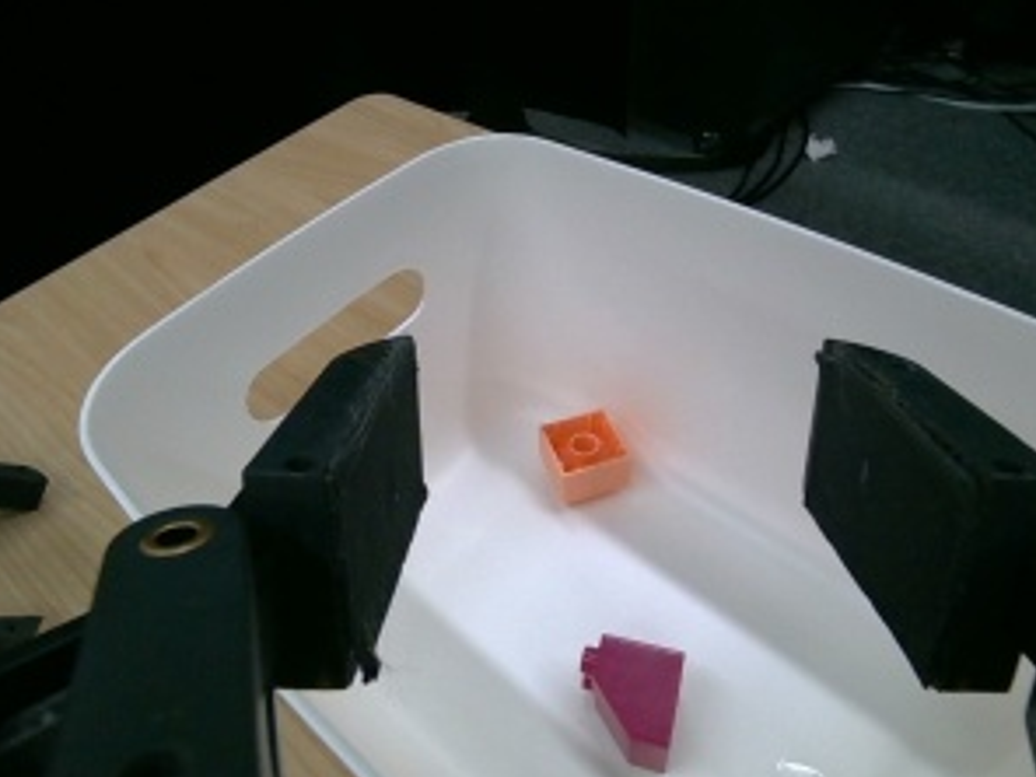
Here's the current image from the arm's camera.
Input: nearer the camera? the upright orange block at <589, 456> or the magenta block at <638, 698>
Output: The magenta block.
Input: Before I do anything, I need to know how wide the magenta block at <638, 698> is. A rough figure will do.
Output: About 3 cm.
